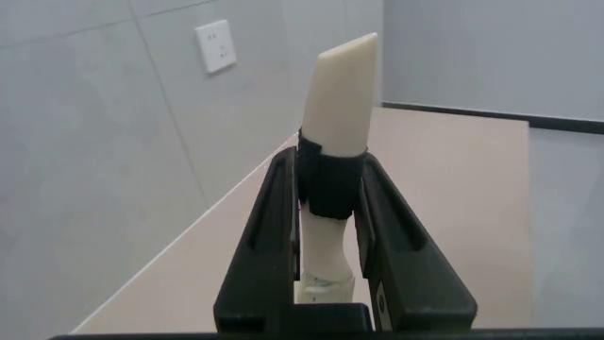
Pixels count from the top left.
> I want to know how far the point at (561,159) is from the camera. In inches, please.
76.5 in
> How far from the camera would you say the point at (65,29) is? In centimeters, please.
38.9 cm
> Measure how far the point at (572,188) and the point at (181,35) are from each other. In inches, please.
84.2 in
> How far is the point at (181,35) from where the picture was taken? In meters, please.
0.533 m
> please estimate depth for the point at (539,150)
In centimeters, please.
203.1 cm
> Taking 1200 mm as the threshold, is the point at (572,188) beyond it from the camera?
Yes
